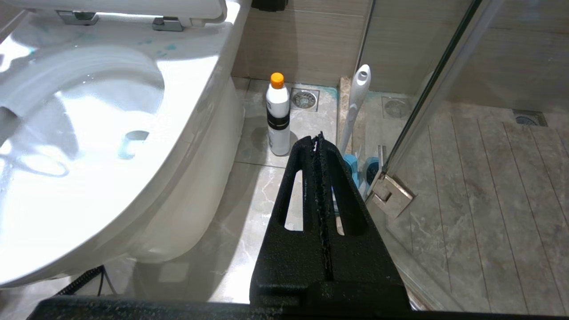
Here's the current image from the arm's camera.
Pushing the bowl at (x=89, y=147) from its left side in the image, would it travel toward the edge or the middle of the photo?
the middle
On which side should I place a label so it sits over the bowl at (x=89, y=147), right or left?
left
